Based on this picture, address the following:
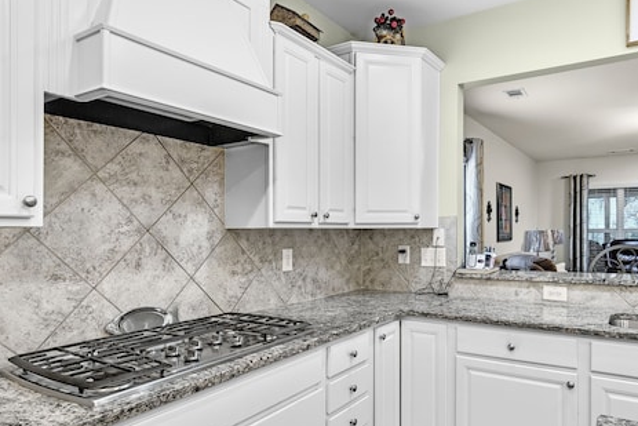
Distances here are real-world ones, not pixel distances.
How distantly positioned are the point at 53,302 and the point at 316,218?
1.17m

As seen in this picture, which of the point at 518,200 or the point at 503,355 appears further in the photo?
the point at 518,200

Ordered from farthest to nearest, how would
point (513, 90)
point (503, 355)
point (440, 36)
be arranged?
1. point (513, 90)
2. point (440, 36)
3. point (503, 355)

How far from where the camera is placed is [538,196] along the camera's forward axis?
335 inches

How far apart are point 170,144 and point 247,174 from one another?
35cm

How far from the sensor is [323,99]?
2477 mm

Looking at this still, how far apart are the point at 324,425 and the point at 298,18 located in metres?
1.84

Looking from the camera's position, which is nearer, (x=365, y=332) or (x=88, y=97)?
(x=88, y=97)

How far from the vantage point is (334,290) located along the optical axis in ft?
9.85

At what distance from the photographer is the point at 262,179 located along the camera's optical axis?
7.13 ft

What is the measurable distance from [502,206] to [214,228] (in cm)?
529

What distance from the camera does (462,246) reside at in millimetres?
2983

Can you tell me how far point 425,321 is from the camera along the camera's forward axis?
235cm

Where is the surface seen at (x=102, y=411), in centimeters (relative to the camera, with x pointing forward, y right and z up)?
(113, -50, -46)

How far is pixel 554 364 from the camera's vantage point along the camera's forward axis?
1971mm

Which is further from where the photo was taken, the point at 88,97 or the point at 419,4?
the point at 419,4

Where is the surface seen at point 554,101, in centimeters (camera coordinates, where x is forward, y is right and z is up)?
(464, 234, 111)

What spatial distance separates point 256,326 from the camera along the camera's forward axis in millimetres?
1952

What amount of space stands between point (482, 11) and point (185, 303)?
2359 millimetres

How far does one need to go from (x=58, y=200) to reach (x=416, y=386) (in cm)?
178

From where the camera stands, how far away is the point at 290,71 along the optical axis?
7.40 feet

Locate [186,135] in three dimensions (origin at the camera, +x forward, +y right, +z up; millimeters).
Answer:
(2109, -554, 322)

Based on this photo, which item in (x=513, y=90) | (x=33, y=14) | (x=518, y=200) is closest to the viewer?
(x=33, y=14)
